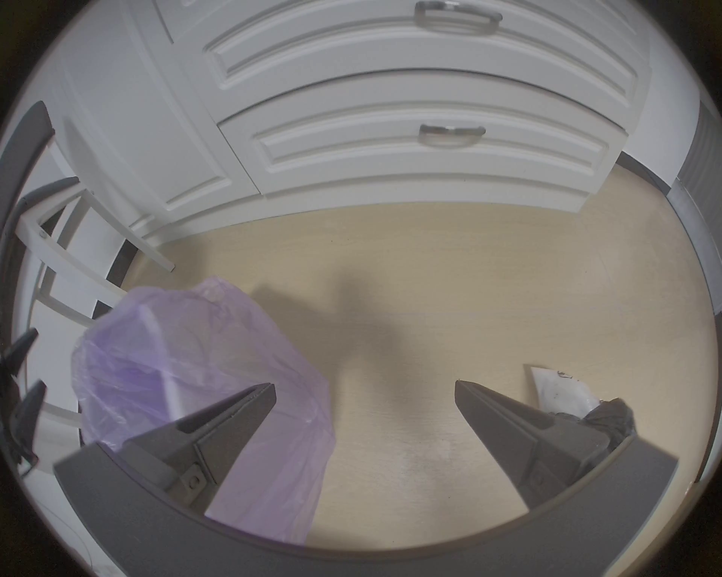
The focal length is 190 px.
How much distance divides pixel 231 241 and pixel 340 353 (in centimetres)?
43.5

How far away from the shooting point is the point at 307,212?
454 mm

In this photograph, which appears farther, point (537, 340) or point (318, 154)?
point (318, 154)

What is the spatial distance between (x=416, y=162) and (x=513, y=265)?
0.262 meters

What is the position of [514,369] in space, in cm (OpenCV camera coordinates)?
(23.2, 12.1, 23.5)

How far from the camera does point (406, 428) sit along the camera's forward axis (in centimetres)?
23.3

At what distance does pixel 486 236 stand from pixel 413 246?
0.153 m

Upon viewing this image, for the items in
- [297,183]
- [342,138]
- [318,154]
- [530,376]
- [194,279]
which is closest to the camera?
[530,376]

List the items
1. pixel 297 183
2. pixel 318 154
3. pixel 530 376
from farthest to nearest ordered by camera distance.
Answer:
pixel 297 183 > pixel 318 154 > pixel 530 376

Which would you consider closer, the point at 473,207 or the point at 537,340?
the point at 537,340

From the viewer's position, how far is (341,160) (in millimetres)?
319

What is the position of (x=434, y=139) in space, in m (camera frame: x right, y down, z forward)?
(0.124, -0.251, 0.267)

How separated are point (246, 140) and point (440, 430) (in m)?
0.572

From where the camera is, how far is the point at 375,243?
377 mm

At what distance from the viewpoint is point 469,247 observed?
33.9cm

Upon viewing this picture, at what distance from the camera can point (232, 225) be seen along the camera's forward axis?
19.70 inches

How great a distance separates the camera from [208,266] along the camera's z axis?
1.461 ft

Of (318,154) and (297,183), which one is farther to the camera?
(297,183)

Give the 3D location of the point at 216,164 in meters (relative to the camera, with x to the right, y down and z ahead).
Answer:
(-0.308, -0.264, 0.309)

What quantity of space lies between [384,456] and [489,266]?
0.353m

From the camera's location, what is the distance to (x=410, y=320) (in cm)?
30.1

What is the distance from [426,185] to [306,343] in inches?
15.02

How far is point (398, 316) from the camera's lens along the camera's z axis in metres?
0.307
